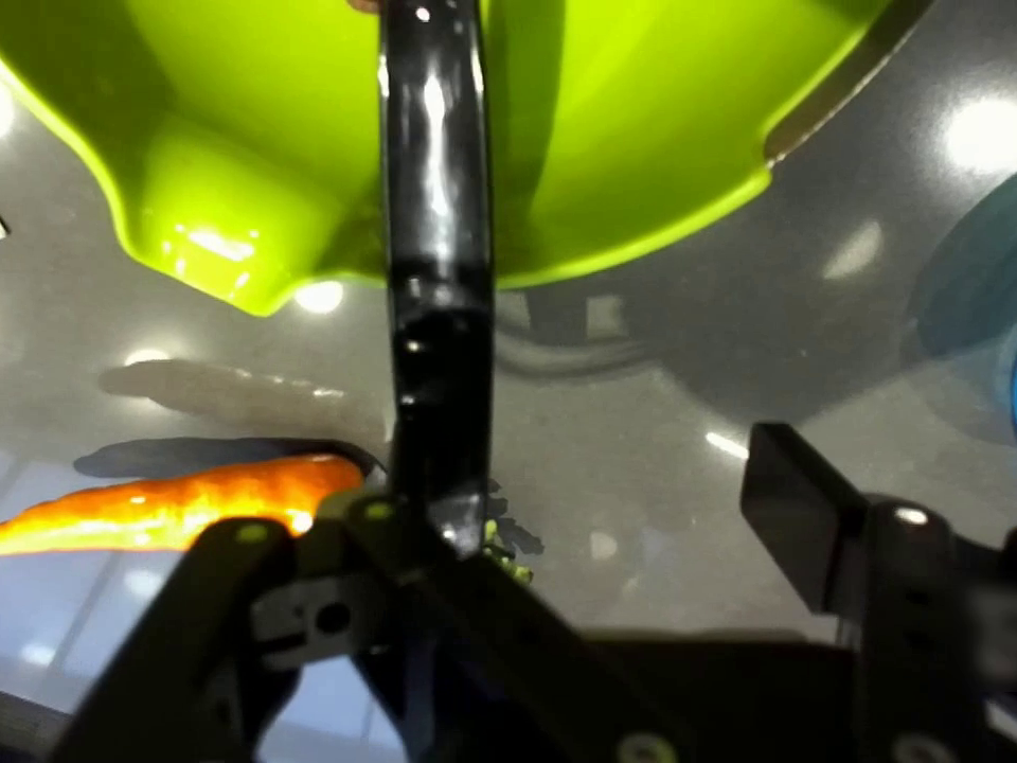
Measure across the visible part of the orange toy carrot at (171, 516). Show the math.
True size ≈ 2.5 cm
Edge pixels: (167, 480), (176, 549)
Apparent size = √((176 - 167)² + (549 - 480)²) = 70 px
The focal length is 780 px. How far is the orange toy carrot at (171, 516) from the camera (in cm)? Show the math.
Depth = focal length · true size / apparent size = 780 · 2.5 / 70 = 27.9 cm
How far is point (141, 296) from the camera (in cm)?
27.9
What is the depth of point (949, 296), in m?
0.248
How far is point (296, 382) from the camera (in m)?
0.297
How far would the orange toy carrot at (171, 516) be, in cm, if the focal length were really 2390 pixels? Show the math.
Depth = focal length · true size / apparent size = 2390 · 2.5 / 70 = 85.4 cm
